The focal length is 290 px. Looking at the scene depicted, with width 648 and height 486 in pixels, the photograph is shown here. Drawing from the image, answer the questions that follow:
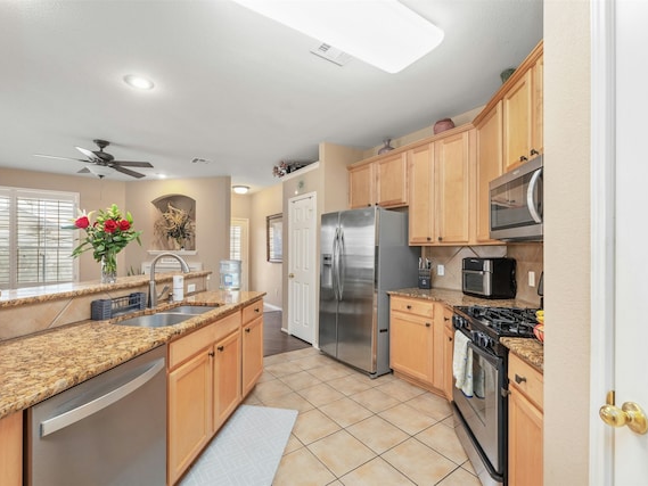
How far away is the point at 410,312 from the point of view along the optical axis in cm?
284

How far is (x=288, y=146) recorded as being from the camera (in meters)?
3.93

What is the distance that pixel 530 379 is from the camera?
49.3 inches

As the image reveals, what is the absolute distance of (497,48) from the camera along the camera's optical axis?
202cm

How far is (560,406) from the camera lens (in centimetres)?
94

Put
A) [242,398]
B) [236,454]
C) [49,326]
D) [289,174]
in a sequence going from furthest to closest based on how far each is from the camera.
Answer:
1. [289,174]
2. [242,398]
3. [236,454]
4. [49,326]

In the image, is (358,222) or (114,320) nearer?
(114,320)

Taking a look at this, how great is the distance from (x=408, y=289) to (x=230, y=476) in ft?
7.33

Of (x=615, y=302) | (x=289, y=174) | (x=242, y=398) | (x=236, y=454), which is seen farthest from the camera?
(x=289, y=174)

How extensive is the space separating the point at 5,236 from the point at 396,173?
6.21m

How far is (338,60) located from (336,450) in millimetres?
2640

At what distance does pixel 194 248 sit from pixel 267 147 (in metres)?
2.80

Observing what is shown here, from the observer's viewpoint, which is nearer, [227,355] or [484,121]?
[227,355]

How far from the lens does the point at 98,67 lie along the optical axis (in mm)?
2091

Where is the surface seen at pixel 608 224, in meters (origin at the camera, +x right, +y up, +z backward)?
(0.72, 0.05, -0.78)

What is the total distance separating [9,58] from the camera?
1.93 m

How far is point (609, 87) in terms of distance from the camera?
0.79 meters

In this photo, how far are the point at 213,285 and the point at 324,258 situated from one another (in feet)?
9.29

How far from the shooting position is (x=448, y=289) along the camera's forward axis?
3107 mm

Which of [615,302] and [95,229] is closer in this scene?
[615,302]

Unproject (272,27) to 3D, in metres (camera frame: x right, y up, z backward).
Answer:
(-0.31, 1.30, -1.75)

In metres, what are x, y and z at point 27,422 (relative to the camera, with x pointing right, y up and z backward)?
(-0.83, -0.51, -0.78)

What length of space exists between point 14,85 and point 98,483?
307 centimetres
